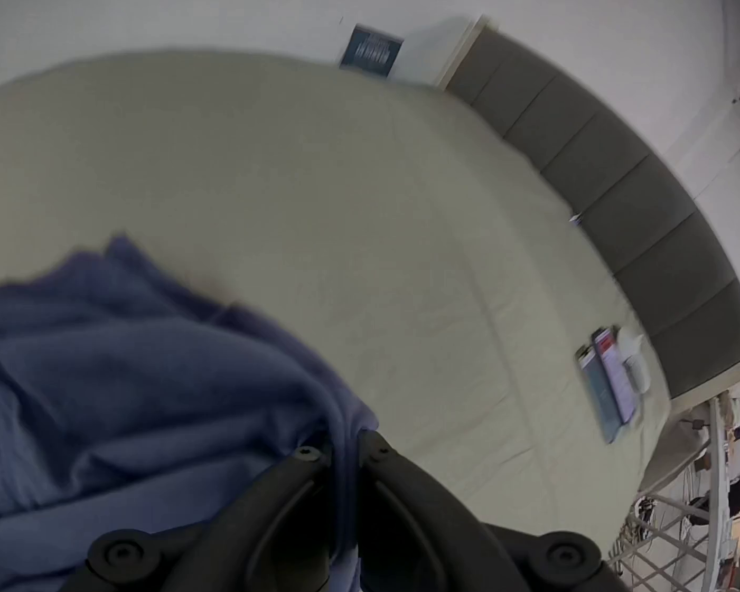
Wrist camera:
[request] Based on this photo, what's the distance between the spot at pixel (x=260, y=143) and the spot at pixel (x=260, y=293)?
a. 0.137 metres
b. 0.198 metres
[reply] b.
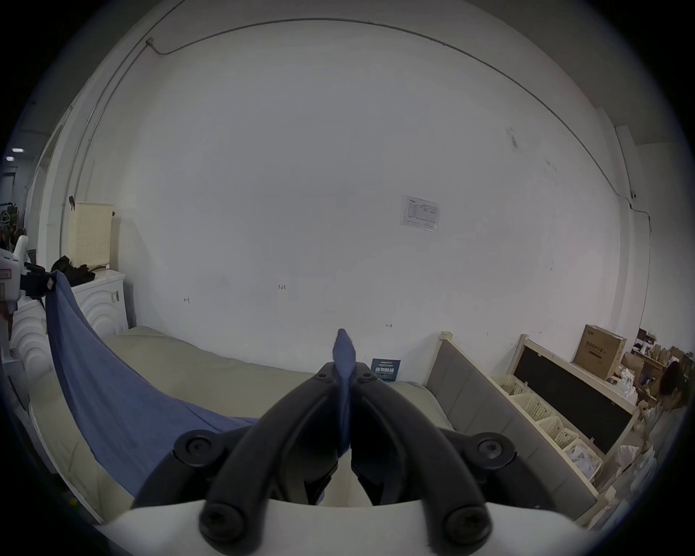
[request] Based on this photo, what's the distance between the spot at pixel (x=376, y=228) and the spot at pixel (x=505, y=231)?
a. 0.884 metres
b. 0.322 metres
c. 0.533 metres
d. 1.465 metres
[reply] a.
